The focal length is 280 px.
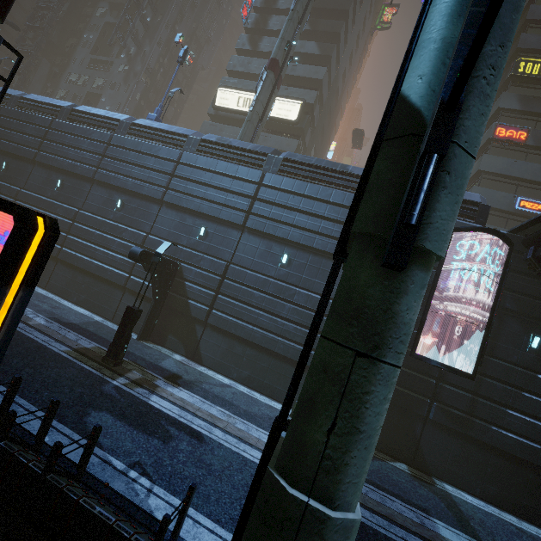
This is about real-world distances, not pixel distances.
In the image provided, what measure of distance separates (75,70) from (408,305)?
5968 centimetres

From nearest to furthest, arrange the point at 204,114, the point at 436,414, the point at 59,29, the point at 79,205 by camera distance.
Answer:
the point at 436,414 → the point at 79,205 → the point at 59,29 → the point at 204,114

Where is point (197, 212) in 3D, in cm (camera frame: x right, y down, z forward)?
(-456, -366, 1716)

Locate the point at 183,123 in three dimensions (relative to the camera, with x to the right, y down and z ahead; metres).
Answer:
(-23.87, -40.47, 75.50)

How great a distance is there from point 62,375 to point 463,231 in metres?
17.4

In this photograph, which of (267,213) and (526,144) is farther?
(526,144)

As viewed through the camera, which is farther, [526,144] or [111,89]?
[111,89]

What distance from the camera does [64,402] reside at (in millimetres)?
7957

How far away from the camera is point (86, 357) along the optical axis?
11325 mm

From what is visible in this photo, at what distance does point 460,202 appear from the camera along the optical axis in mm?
2245

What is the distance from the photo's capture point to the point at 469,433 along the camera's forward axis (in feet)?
40.2

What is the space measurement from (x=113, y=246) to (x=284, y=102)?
23452 millimetres

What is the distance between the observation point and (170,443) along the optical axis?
7948 millimetres

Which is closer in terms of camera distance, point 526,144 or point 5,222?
point 5,222

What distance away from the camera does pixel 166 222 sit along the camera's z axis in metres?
17.7

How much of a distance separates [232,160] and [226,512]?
17.4 meters

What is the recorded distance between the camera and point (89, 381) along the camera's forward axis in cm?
958

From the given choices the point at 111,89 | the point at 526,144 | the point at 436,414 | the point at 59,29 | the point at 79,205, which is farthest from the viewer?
the point at 59,29

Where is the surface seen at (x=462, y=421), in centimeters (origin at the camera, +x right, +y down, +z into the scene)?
(860, 678, 1237)

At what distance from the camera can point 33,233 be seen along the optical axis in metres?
3.25

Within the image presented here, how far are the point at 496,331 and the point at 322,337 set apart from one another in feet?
48.6

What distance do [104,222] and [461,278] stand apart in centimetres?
2137

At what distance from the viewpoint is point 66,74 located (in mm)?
42632
